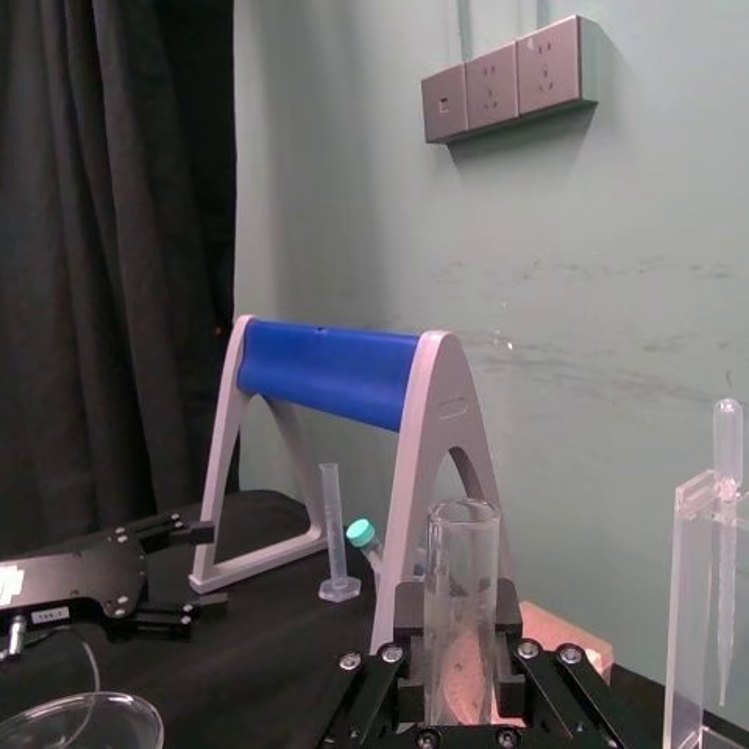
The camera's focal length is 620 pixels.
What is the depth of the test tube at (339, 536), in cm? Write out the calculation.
Actual size ≈ 11.6 cm
Edge pixels: (339, 482), (339, 601)
Apparent size = 601 - 482 = 119 px
Depth = focal length * actual size / apparent size = 620 * 11.6 / 119 = 60.4 cm
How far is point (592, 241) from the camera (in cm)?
73.2
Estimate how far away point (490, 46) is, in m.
0.790
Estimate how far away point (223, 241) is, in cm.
119.7
